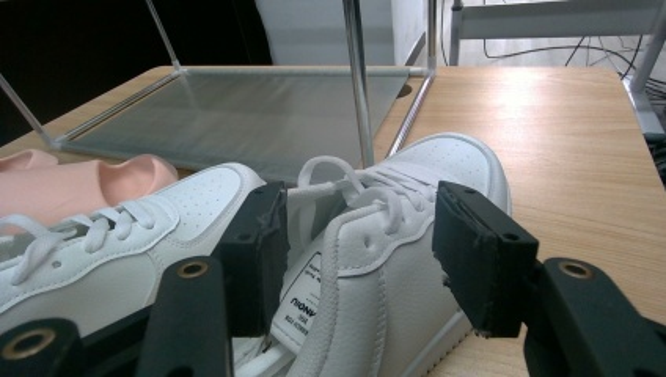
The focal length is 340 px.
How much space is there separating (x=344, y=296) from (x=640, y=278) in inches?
7.90

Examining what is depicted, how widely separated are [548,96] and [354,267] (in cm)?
36.7

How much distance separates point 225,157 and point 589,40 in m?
2.225

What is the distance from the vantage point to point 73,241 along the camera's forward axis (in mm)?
180

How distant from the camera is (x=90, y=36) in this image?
3.693 feet

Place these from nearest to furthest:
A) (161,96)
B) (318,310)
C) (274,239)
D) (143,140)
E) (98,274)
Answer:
(274,239) → (318,310) → (98,274) → (143,140) → (161,96)

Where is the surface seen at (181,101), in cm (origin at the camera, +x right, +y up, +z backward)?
(-23.7, 13.6, -53.4)

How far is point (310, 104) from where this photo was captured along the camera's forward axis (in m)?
0.451

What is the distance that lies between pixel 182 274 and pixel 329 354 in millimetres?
66

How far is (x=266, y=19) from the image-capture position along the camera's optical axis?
6.028 ft

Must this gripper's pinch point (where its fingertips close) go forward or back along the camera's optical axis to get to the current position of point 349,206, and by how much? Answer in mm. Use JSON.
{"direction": "forward", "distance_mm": 61}

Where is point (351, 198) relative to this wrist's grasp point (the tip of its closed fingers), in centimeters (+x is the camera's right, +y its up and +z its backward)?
(0.1, 0.1, -6.3)

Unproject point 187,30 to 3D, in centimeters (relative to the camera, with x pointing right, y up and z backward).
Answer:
(-59.4, 64.6, -139.7)

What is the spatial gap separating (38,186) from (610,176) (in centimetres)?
46.2

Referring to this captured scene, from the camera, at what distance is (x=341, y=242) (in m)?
0.123

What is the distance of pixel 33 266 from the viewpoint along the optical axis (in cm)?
16.0

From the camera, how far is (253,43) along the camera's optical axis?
5.495 ft

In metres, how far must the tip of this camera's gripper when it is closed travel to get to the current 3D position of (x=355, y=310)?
0.036

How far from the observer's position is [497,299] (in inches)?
2.80

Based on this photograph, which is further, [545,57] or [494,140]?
[545,57]

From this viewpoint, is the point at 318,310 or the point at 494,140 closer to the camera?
the point at 318,310

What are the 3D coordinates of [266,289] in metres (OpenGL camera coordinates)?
(-0.015, -0.023, -0.077)

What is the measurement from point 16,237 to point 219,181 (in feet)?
0.377

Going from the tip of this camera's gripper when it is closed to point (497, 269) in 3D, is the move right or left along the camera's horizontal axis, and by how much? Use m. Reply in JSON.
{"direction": "right", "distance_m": 0.025}

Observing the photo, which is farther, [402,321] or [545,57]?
[545,57]

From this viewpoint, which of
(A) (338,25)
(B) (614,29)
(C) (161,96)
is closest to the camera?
(C) (161,96)

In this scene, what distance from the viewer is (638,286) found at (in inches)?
7.86
